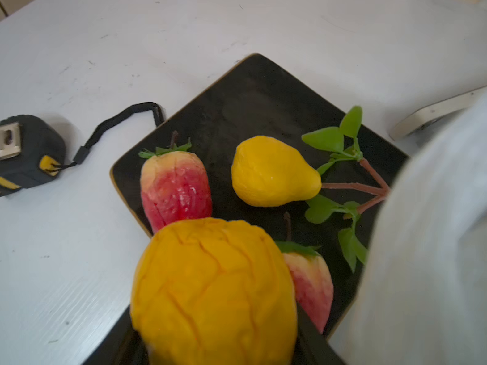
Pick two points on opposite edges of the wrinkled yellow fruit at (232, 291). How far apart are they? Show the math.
Physical size ≈ 5.3 cm
Opposite edges: (132, 291), (294, 291)
Size in the image = 294 − 132 = 162 px
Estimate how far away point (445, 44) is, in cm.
26.3
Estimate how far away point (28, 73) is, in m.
0.257
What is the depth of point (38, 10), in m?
0.302
